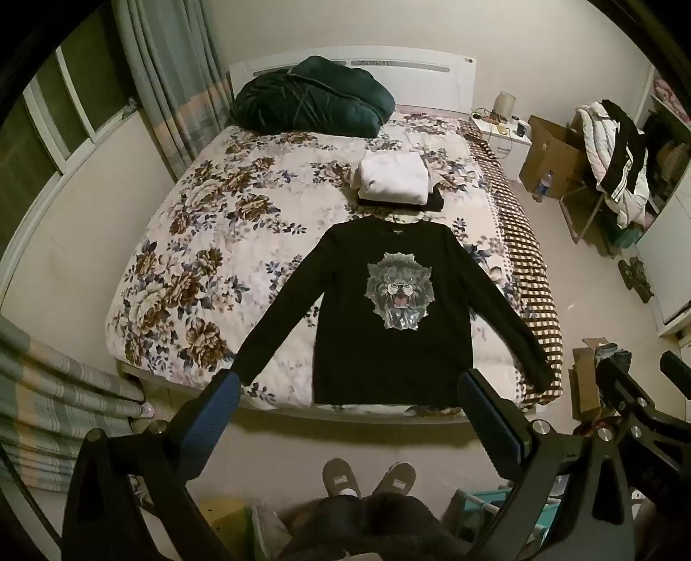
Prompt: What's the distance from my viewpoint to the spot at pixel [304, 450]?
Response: 36.9 inches

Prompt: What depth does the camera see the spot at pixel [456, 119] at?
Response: 53.7 inches

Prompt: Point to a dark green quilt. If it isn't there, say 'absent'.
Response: [311, 97]

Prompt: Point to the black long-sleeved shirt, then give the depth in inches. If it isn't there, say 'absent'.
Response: [391, 311], 28.5 inches

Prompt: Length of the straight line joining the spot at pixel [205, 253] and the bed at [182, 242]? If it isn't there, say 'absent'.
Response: 6.4 inches

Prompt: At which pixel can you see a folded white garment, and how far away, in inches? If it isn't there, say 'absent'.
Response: [393, 179], 31.7 inches

